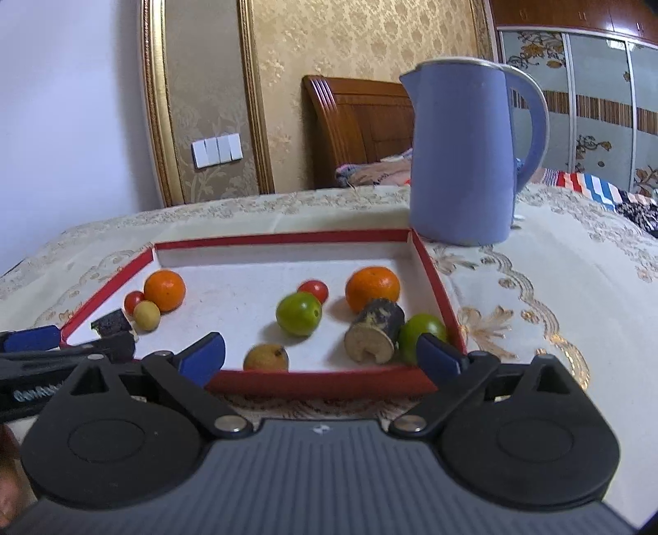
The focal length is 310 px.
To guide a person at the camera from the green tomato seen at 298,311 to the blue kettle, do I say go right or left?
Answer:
right
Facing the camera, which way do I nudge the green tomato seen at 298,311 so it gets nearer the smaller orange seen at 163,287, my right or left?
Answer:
right
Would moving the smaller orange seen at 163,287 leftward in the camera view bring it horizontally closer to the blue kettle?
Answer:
no
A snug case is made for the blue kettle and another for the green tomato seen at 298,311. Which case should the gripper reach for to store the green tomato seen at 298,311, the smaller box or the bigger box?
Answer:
the smaller box
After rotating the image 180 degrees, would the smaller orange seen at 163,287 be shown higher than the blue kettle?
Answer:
yes
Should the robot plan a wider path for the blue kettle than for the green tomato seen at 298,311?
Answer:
yes
